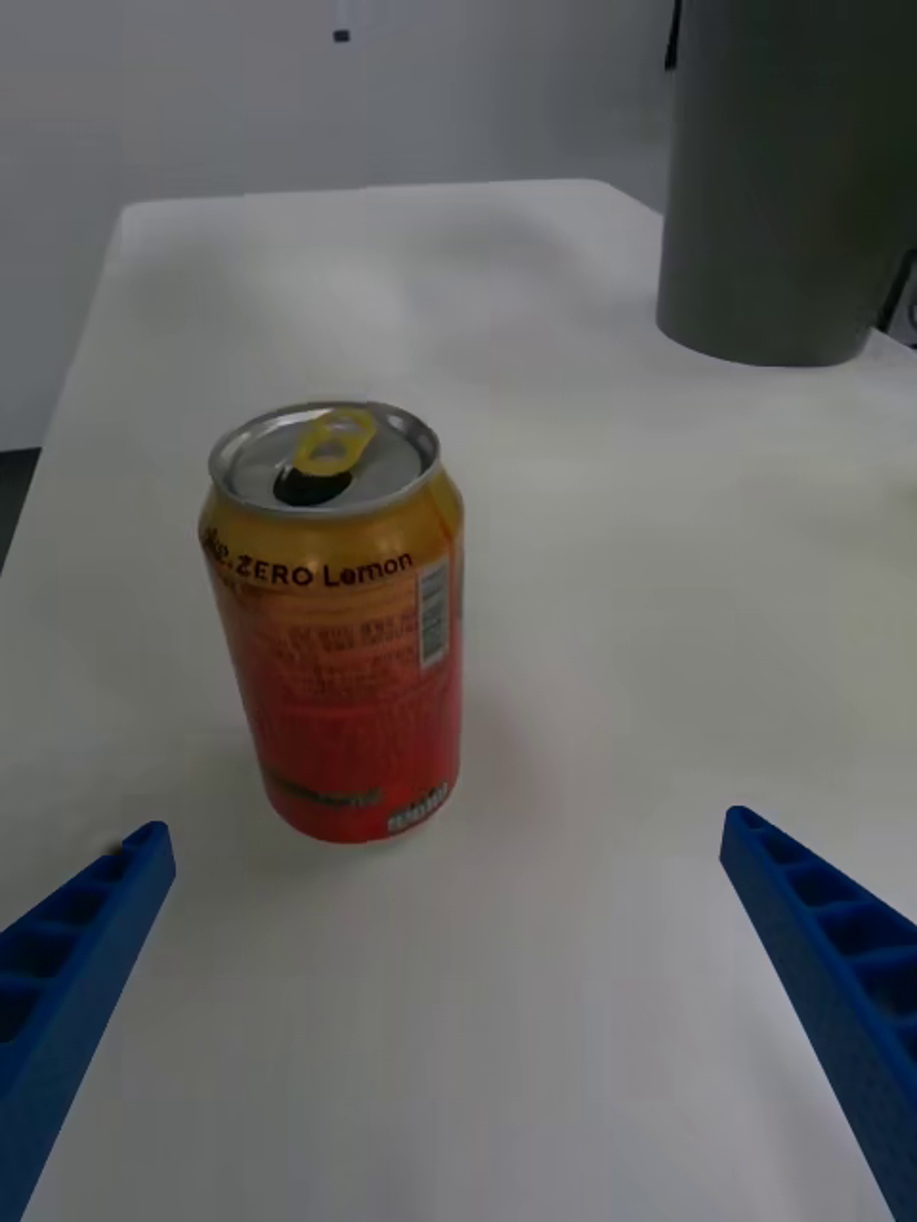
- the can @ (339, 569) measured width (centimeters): 6.0
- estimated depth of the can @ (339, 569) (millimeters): 163
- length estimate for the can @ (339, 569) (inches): 5.0
